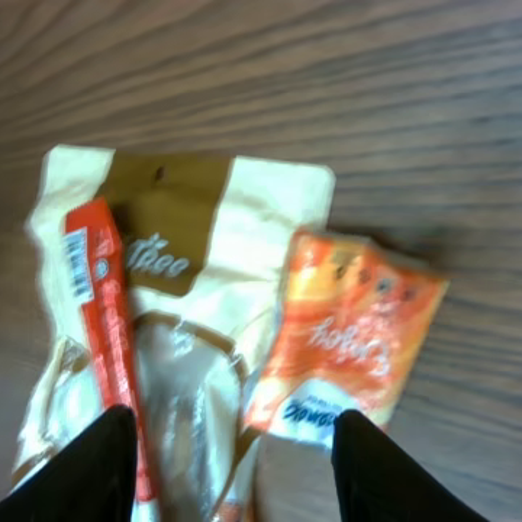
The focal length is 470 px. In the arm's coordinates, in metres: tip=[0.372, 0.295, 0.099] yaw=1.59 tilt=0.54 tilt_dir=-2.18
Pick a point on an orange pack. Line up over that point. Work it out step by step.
Orange pack: at (361, 295)
Going straight down, the gripper lands at: (332, 340)
Gap right in the picture ≈ 0.008 m
Gap up in the picture ≈ 0.016 m
Picture right, in the arm's axes = (cos(yaw), sin(yaw)) = (cos(1.59), sin(1.59)) = (-0.019, 1.000)
Picture up, in the arm's axes = (-sin(yaw), cos(yaw)) = (-1.000, -0.019)
Move = gap right * picture right + gap up * picture up = 0.008 * (-0.019, 1.000) + 0.016 * (-1.000, -0.019) = (-0.016, 0.008) m
New position = tip + move = (0.372, 0.295) + (-0.016, 0.008) = (0.356, 0.303) m
Distance to move = sqrt((-0.016)^2 + 0.008^2) = 0.018 m
Lined up already (within 0.02 m)? 0.018 < 0.02, so yes
